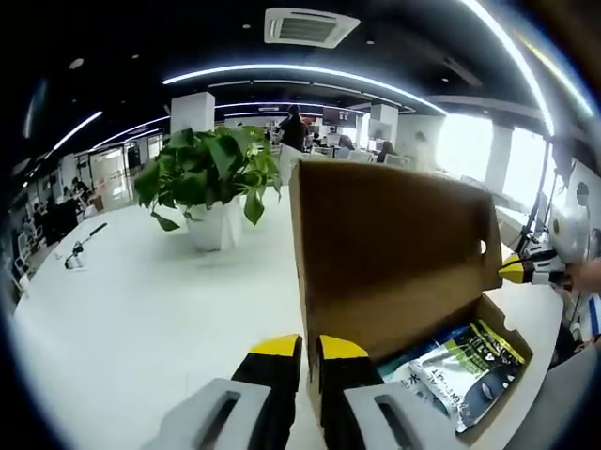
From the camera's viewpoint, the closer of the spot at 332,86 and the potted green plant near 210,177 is the potted green plant near 210,177.
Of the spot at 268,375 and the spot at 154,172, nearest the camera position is the spot at 268,375.
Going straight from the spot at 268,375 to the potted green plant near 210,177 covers 0.35 m.
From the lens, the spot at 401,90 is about 3.08 m away.
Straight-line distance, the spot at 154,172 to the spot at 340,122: 3.20 m.
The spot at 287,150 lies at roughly 2.44 m from the camera.
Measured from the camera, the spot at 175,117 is 3.44 m away.
